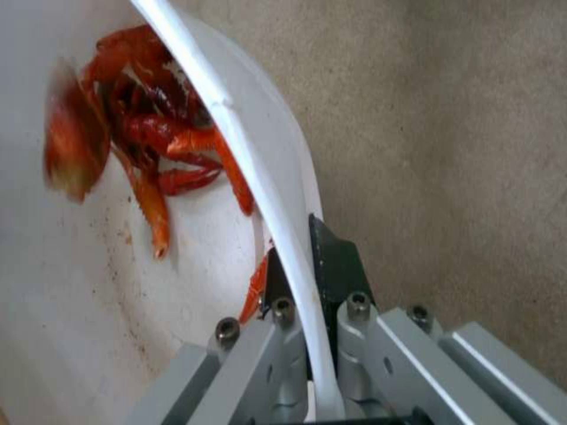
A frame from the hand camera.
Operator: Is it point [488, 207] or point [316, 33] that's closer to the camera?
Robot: point [488, 207]
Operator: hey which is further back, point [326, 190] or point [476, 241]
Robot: point [326, 190]
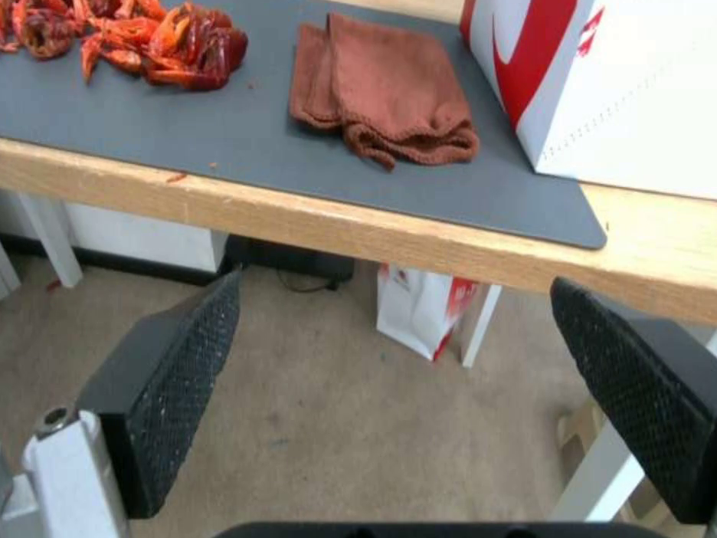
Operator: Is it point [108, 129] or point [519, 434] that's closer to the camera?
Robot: point [108, 129]
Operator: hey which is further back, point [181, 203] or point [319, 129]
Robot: point [319, 129]
